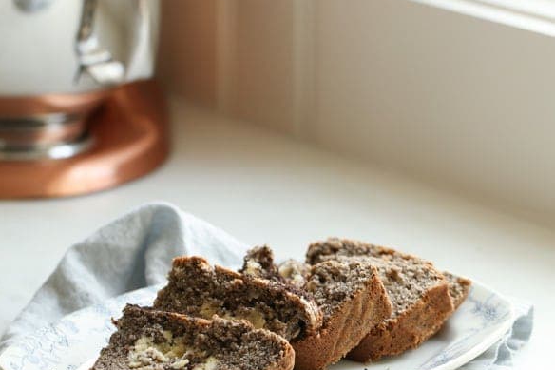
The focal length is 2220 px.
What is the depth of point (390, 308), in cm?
127.1
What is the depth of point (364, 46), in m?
1.714
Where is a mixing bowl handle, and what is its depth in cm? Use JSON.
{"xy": [143, 8], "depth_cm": 162.1}
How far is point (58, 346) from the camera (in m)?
1.280
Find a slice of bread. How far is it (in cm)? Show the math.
Location: (189, 365)
Endpoints: (93, 365), (291, 367)
Size in the image = √((291 − 93)² + (367 − 365)²) = 198 px
True size ≈ 10.8 cm
Distance from the camera = focal length × true size / size in the image = 2220 × 10.8 / 198 = 121.1 cm
